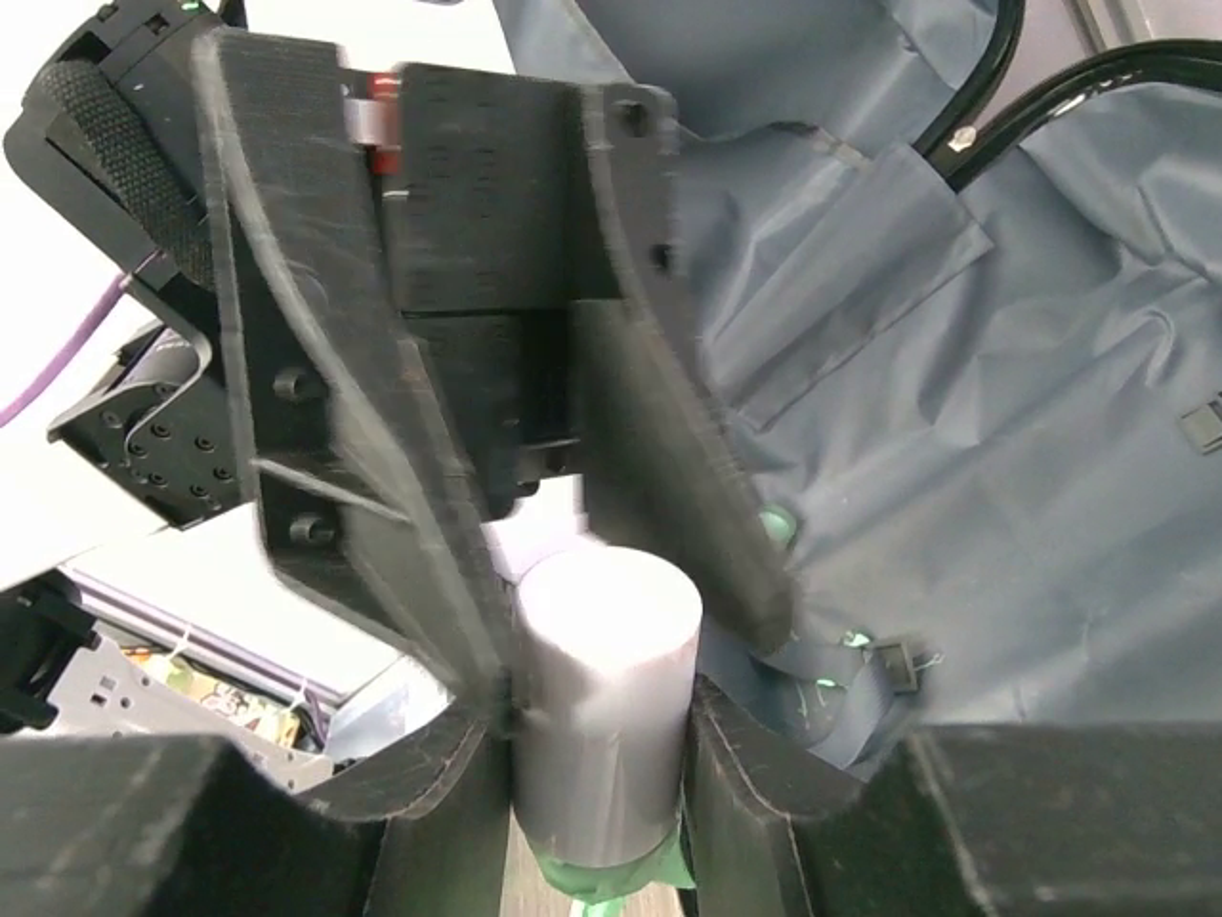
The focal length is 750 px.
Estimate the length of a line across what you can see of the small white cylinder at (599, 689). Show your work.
Physical span ~ 5.1 cm
Opposite edges: (579, 864), (616, 549)
Span in the image = sqrt((616 - 579)**2 + (864 - 549)**2) = 317 px
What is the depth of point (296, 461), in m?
0.13
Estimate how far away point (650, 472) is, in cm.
14.7
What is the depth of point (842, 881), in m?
0.05
